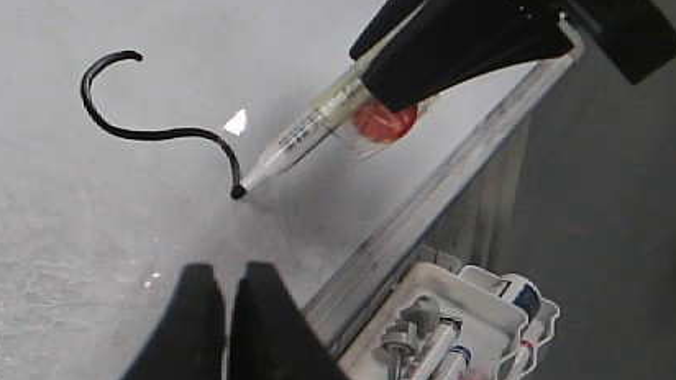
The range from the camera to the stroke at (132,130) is 334 mm.
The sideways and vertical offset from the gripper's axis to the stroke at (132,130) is 36 mm to the left and 60 mm down.
